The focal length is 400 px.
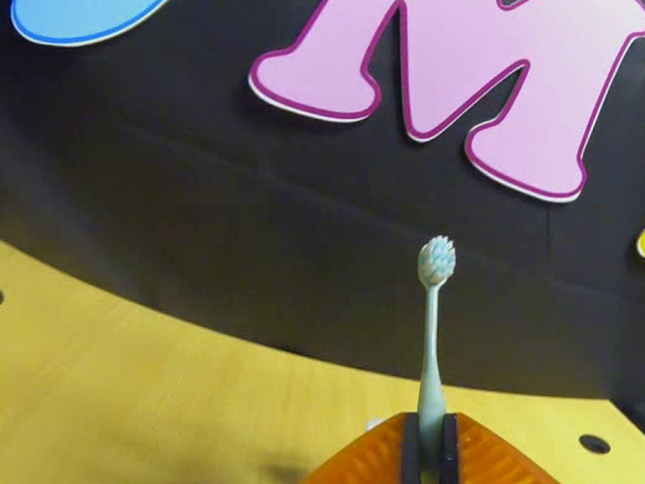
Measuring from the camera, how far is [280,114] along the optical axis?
0.375 metres

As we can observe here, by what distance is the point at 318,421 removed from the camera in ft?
1.317

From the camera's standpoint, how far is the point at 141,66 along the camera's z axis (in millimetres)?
354

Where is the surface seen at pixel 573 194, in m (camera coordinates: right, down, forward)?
(0.277, -0.062, 0.376)

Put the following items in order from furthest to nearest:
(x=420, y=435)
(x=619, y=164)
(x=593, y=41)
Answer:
(x=619, y=164), (x=593, y=41), (x=420, y=435)

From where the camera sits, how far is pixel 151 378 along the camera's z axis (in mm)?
391

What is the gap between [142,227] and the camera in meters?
0.444

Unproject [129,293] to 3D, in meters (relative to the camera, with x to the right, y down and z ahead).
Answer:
(-0.276, 0.078, 0.507)

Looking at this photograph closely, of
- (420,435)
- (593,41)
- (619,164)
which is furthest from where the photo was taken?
(619,164)

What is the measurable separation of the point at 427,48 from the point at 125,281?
0.481 m

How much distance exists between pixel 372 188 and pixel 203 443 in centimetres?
33.6

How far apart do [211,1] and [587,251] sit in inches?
21.05

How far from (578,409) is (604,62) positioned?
573 millimetres

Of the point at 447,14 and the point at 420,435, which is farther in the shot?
the point at 447,14

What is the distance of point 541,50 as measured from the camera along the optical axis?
1.039 ft

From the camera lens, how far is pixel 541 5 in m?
0.294

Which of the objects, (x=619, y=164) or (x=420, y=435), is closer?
(x=420, y=435)

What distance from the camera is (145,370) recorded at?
0.400 meters

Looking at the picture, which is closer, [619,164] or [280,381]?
[619,164]

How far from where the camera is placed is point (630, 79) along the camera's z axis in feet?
1.019

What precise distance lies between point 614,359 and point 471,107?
0.480 m

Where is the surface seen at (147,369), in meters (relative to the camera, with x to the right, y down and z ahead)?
(-0.208, 0.157, 0.402)

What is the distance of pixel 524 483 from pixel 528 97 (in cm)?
39.3
